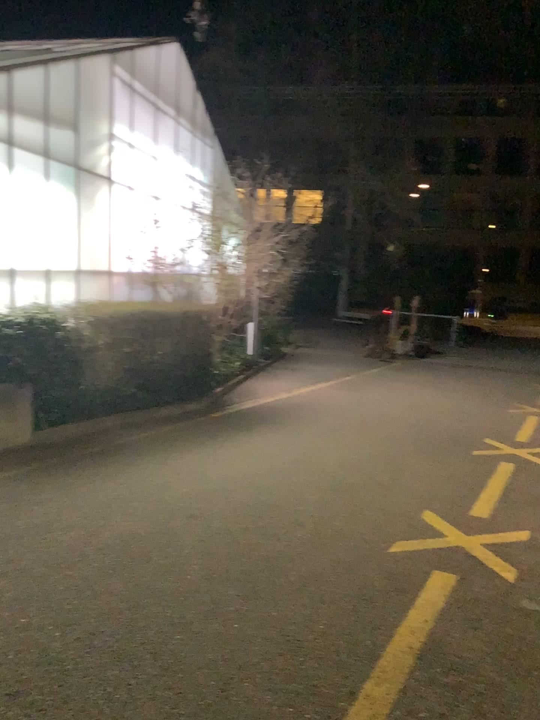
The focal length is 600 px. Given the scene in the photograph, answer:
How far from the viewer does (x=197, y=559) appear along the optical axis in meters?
3.83

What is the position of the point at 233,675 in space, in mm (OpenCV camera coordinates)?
(-160, 1457, 2693)

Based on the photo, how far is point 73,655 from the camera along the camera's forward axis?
2779 mm

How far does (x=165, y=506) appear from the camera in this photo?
15.4 feet

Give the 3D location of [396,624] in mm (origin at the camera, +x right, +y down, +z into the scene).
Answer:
(673, 1434, 3145)

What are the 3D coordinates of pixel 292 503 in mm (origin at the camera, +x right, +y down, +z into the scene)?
(191, 1226, 4836)

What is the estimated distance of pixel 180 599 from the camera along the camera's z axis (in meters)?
3.33

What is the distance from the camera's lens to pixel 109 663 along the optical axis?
2.73 metres

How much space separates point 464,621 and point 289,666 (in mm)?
1040

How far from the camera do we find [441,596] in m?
3.45

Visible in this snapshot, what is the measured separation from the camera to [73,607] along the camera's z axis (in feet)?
10.4

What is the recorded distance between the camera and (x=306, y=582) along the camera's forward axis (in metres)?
3.57

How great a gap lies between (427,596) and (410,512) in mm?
1248

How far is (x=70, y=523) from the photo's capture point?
4281 millimetres
